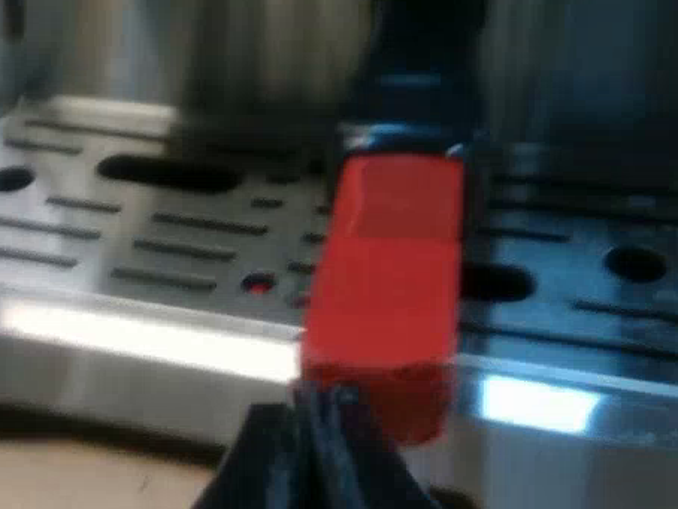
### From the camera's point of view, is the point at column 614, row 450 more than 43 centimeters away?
No.

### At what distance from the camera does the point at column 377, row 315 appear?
Approximately 12.7 centimeters.

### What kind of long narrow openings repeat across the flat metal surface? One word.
Slots

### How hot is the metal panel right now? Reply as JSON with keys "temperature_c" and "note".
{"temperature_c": null, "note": "can't tell temperature from a photo"}

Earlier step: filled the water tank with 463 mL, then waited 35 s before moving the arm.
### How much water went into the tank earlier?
463 mL of water

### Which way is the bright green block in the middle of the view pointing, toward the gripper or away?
The block in the middle is red, not green, and its near end points toward the gripper.

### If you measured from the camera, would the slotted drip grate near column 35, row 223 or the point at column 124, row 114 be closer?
The slotted drip grate near column 35, row 223.

